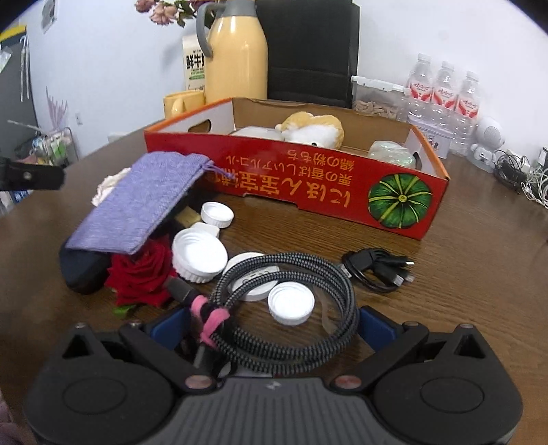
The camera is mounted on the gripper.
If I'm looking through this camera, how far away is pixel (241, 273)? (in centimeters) 16.4 cm
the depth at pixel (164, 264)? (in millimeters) 165 mm
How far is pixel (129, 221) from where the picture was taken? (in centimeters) 16.1 cm
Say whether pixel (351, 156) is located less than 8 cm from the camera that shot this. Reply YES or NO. NO
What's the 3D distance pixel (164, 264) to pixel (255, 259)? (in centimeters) 6.4 cm
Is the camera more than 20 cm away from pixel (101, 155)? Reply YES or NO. YES
